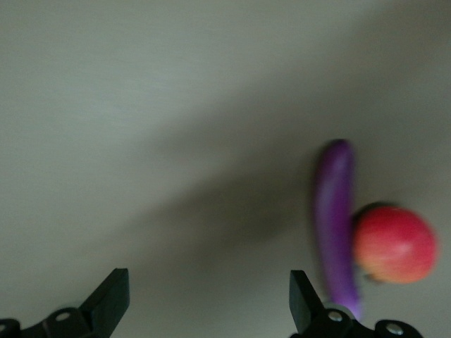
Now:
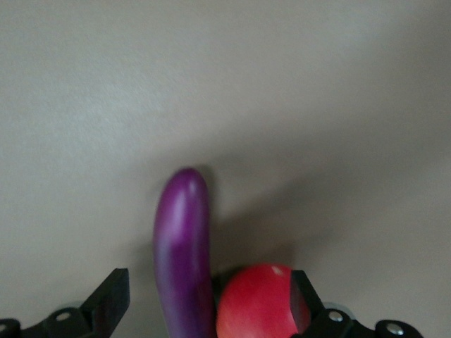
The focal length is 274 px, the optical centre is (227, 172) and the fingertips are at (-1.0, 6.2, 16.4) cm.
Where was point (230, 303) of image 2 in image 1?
[373, 230]
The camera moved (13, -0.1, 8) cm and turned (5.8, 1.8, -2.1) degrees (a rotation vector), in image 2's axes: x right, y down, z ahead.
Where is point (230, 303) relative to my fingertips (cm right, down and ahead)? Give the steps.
Match in image 1: (373, 230)
Lens distortion: small
With the camera's turn undone = (373, 230) rotated by (-5.8, -1.8, 2.1) degrees = (363, 264)
Shift in x = 363 − 230 = 133 px
Pixels from centre = 363 − 227 = 136 px
Depth = (focal length × move right − pixels from centre × move ahead) ÷ shift = (274 × 13 − 136 × 8) ÷ 133 = (3562 − 1088) ÷ 133 = 2474 ÷ 133 = 18.6 cm
Right of the camera = (x − centre x) × depth ÷ focal length = (230 − 227) × 18.6 ÷ 274 = 0.2 cm
Down from the camera = (y − centre y) × depth ÷ focal length = (303 − 172) × 18.6 ÷ 274 = 8.9 cm
From the fingertips = (right, down, depth) − fingertips = (0.2, 8.9, 18.6) − (-1.0, 6.2, 16.4) = (1.2, 2.7, 2.2) cm
If I closed now, would that point be between the fingertips? no
